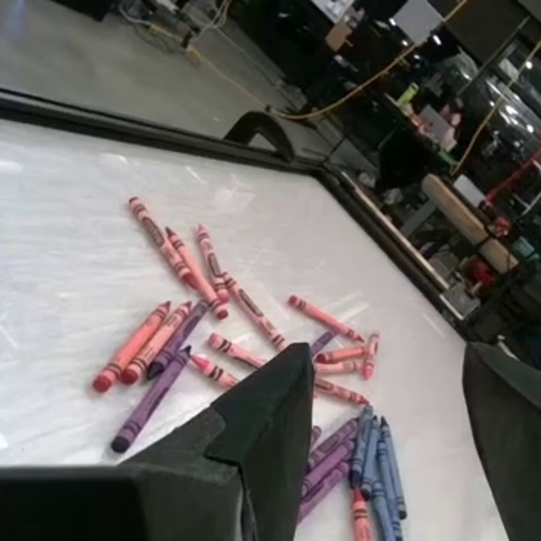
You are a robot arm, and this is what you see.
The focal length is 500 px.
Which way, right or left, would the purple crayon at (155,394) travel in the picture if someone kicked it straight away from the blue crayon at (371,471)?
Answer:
left
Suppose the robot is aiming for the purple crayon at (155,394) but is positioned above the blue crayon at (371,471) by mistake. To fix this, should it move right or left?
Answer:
left
